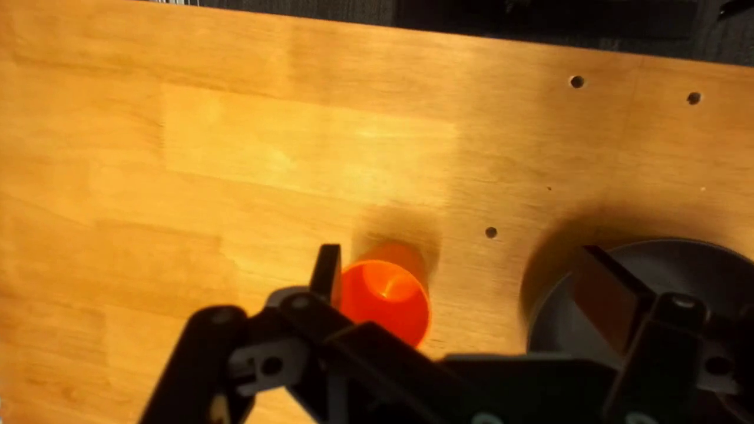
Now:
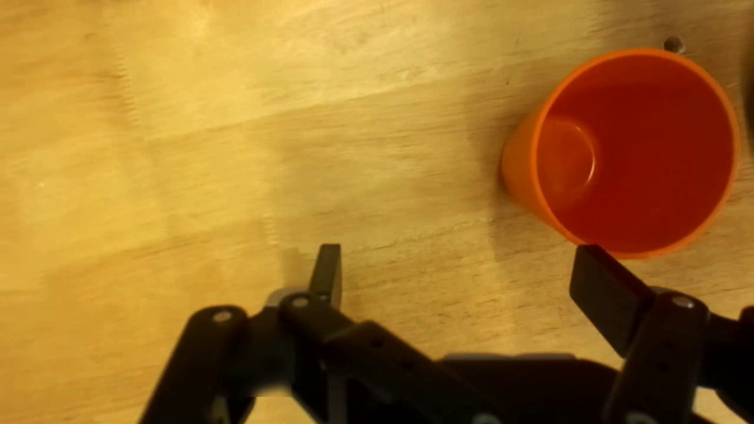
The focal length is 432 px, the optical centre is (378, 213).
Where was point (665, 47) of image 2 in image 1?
[486, 232]
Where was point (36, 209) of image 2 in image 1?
[99, 183]
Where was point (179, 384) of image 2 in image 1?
on the gripper
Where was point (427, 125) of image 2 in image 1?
[328, 221]
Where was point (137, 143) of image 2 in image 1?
[162, 168]
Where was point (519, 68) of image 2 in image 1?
[392, 209]
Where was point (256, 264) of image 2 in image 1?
[210, 259]
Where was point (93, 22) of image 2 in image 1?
[154, 89]
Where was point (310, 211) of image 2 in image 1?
[247, 243]
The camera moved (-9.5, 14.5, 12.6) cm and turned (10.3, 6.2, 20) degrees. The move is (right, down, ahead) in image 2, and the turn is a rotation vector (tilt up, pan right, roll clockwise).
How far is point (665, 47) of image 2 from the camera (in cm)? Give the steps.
Same point in image 1: (486, 232)
Lens distortion: small
Corrected for the turn = (486, 232) rotated by (-10.3, -6.2, -20) degrees = (453, 278)
Shift in y = 278 − 47 = 231 px
Pixels from centre = 278 − 213 = 65 px
Depth = (focal length × move down − pixels from centre × move ahead) ÷ shift = (432 × 14.5 − 65 × 12.6) ÷ 231 = (6264 − 819) ÷ 231 = 5445 ÷ 231 = 23.6 cm
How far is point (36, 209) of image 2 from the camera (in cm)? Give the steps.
Same point in image 1: (99, 183)
Lens distortion: small
Corrected for the turn = (99, 183) rotated by (-10.3, -6.2, -20) degrees = (42, 377)
Shift in y = 377 − 209 = 168 px
Pixels from centre = 377 − 213 = 164 px
Depth = (focal length × move down − pixels from centre × move ahead) ÷ shift = (432 × 14.5 − 164 × 12.6) ÷ 168 = (6264 − 2066.4) ÷ 168 = 4197.6 ÷ 168 = 25.0 cm
